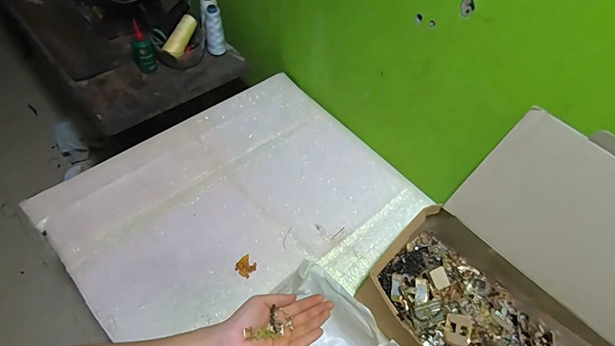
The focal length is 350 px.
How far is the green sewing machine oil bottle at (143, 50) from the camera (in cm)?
81.0
